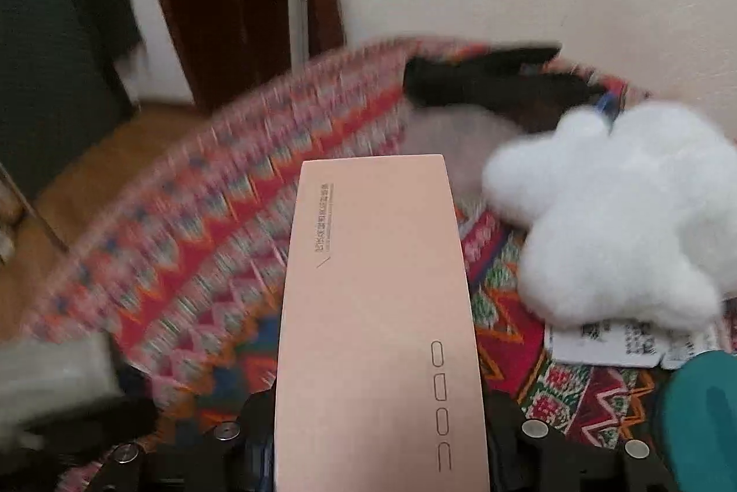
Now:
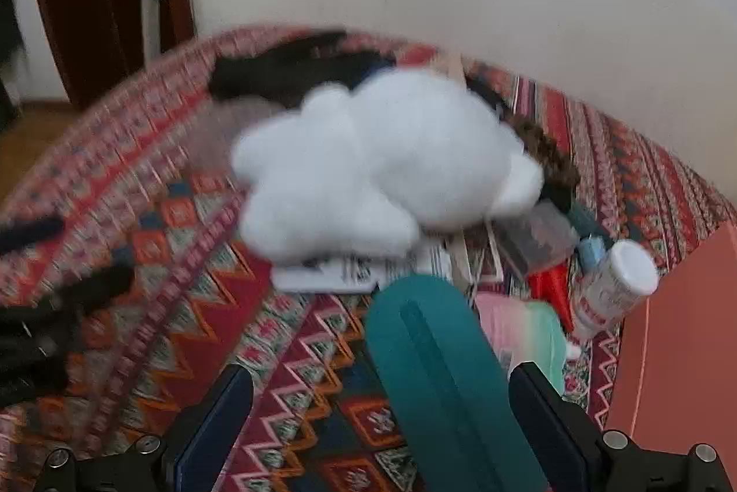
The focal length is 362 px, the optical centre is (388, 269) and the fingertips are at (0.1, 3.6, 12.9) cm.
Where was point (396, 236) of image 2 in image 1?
[706, 306]
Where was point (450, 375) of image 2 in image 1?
out of view
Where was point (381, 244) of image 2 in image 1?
[690, 314]
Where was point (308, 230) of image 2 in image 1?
[619, 291]
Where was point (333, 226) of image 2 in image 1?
[648, 288]
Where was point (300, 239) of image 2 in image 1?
[608, 300]
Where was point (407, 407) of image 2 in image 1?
out of view
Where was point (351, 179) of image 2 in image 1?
[663, 232]
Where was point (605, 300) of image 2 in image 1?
out of view
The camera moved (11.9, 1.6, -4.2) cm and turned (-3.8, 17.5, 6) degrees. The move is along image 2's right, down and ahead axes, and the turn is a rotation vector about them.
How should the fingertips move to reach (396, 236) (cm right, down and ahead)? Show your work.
In image 1: (706, 306)
Lens distortion: too large to triangulate
Depth ≈ 24.1 cm
Right of the camera = (x − centre x) × depth / focal length = (396 − 388) × 24.1 / 362 = 0.5 cm
Down from the camera = (y − centre y) × depth / focal length = (236 − 269) × 24.1 / 362 = -2.2 cm
Offset = (right, down, depth) − fingertips = (0.5, -2.2, 24.1) − (0.1, 3.6, 12.9) = (0.4, -5.8, 11.2) cm
Would closing now pinch that exact spot? no
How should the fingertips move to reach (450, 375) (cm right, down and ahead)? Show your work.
In image 1: out of view, so can't triangulate
Depth ≈ 19.9 cm
Right of the camera ≈ 3.6 cm
Down from the camera ≈ 6.0 cm
Offset = (right, down, depth) − fingertips = (3.6, 6.0, 19.9) − (0.1, 3.6, 12.9) = (3.5, 2.4, 7.0) cm
Would closing now pinch that exact spot? no
